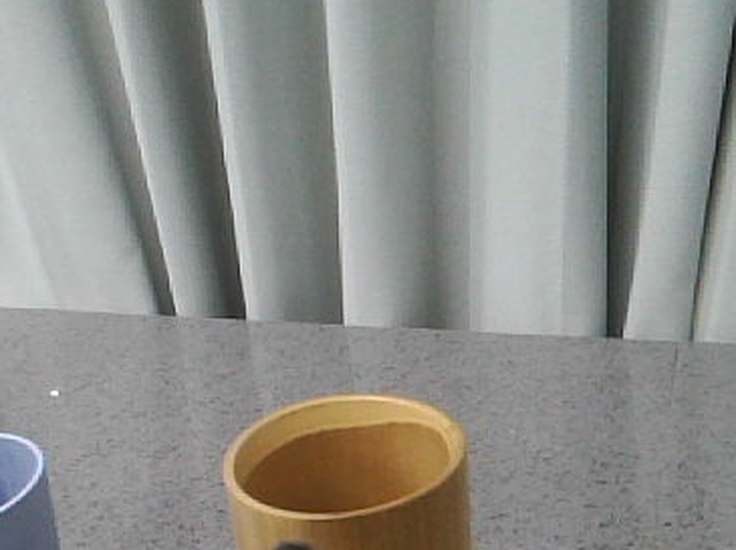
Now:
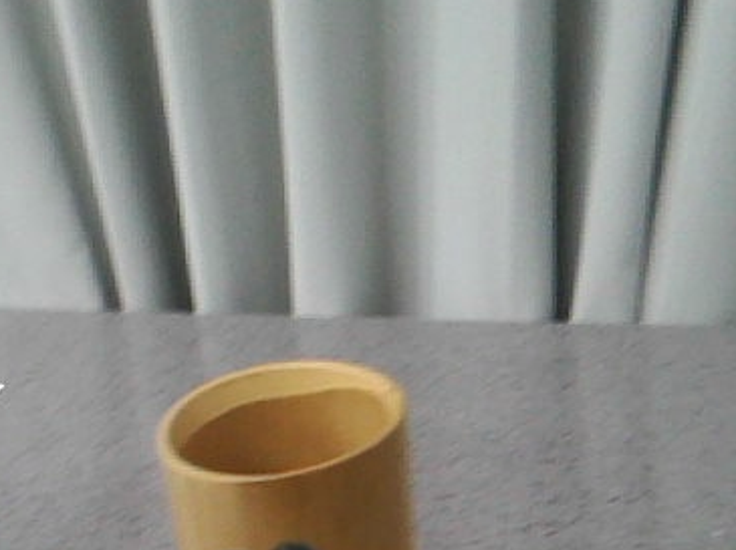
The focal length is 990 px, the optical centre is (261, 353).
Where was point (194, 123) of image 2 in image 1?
[250, 134]
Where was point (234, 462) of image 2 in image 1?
[297, 496]
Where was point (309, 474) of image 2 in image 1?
[378, 512]
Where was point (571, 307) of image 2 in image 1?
[624, 322]
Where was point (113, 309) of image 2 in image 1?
[165, 312]
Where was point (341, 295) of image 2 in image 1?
[391, 304]
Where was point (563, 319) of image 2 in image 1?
[615, 334]
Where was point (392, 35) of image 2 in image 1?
[449, 49]
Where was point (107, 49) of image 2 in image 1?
[166, 59]
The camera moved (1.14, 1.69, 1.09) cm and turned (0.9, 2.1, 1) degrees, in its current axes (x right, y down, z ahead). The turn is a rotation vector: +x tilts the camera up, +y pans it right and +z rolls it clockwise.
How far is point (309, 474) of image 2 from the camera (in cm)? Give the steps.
In image 1: (378, 512)
Lens distortion: small
Corrected for the turn = (378, 512) rotated by (-0.9, -2.1, -1) degrees = (344, 526)
Disparity in y = 526 − 474 = 52 px
Pixels from centre = 526 − 353 = 173 px
Depth = (focal length × move down − pixels from centre × move ahead) / disparity = (990 × 1.69 − 173 × 1.09) / 52 = (1673.1 − 188.57) / 52 = 1484.53 / 52 = 28.5 cm
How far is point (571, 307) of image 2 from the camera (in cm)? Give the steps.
In image 1: (624, 322)
Lens distortion: small
Corrected for the turn = (624, 322) rotated by (-0.9, -2.1, -1) degrees = (583, 332)
Disparity in y = 332 − 307 = 25 px
Pixels from centre = 332 − 353 = -21 px
Depth = (focal length × move down − pixels from centre × move ahead) / disparity = (990 × 1.69 − (-21) × 1.09) / 25 = (1673.1 − (-22.89)) / 25 = 1695.99 / 25 = 67.8 cm
